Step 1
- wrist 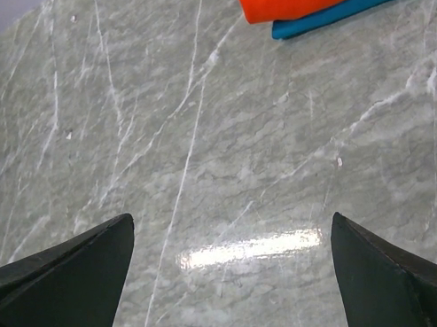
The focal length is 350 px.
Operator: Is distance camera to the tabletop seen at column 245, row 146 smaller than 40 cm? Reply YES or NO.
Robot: YES
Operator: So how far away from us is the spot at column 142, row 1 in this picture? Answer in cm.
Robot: approximately 47.8 cm
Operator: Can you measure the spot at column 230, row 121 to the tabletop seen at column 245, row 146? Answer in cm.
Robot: approximately 3.4 cm
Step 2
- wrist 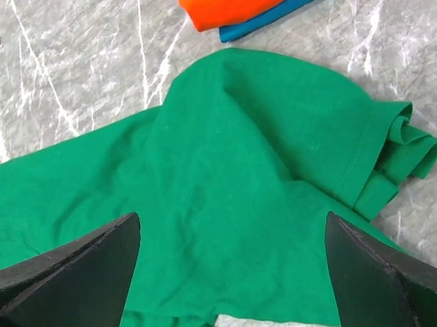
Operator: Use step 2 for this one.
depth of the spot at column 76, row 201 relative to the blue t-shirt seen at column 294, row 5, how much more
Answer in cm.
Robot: approximately 7.8 cm
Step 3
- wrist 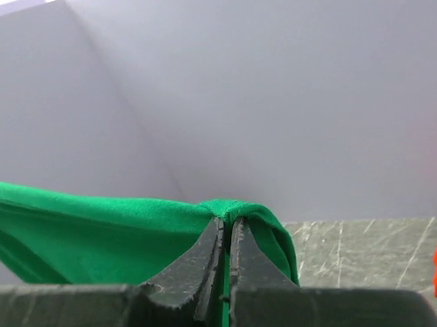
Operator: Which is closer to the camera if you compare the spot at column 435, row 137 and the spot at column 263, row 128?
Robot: the spot at column 435, row 137
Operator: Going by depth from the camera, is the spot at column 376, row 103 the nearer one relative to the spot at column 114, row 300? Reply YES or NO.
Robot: NO
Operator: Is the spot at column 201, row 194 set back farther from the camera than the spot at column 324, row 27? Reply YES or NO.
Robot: YES
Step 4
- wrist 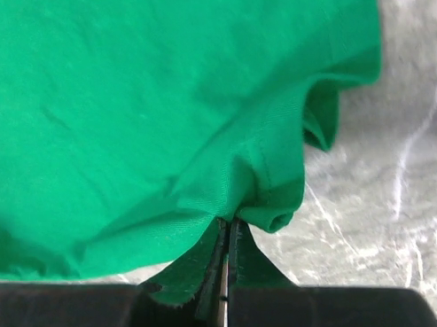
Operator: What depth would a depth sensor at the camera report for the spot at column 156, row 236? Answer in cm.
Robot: approximately 24.8 cm
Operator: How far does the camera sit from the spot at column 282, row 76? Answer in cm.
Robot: approximately 15.7 cm
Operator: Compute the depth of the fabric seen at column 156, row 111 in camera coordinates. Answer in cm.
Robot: approximately 19.5 cm
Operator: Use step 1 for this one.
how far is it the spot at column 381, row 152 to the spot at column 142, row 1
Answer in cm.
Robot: approximately 37.5 cm
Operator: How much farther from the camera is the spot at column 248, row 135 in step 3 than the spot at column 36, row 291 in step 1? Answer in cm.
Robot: 93.5 cm
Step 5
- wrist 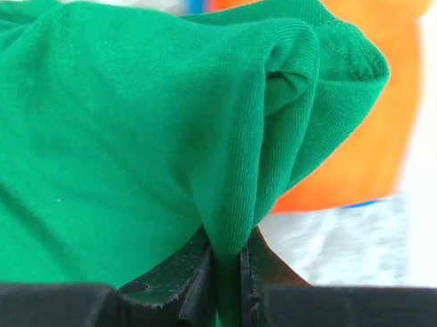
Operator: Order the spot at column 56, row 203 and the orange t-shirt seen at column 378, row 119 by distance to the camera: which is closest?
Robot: the spot at column 56, row 203
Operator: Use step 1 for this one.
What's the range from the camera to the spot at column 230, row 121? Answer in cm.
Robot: approximately 34.8 cm
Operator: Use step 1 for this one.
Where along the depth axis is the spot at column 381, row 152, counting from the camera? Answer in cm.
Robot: approximately 26.3 cm
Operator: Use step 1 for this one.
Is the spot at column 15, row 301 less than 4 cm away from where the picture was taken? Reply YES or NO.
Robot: NO
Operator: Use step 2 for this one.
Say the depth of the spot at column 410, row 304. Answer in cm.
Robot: approximately 6.9 cm
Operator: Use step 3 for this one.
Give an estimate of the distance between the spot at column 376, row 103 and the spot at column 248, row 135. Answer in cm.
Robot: approximately 36.6 cm
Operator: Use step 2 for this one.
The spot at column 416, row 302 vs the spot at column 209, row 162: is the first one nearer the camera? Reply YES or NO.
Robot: YES
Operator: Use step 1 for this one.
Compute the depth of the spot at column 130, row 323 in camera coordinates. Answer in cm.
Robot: approximately 34.8 cm
